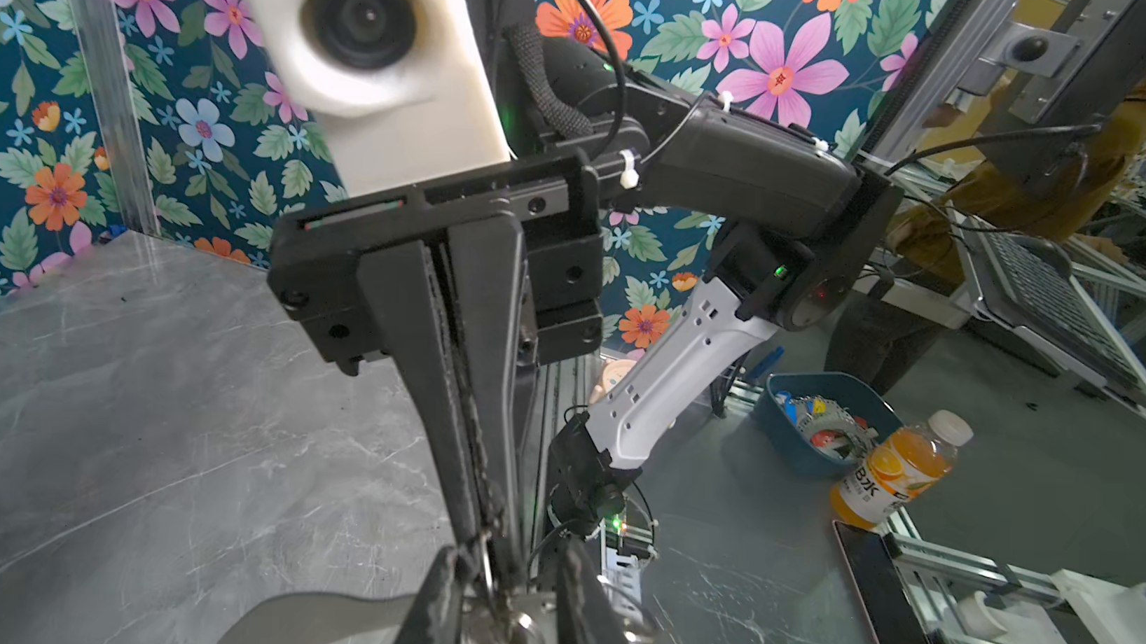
When the juice bottle at pixel 901,471 and the blue bin at pixel 822,424 are compared by distance to the camera, the closer is the juice bottle.
Measured along its longest side, the juice bottle at pixel 901,471 is about 20 centimetres.
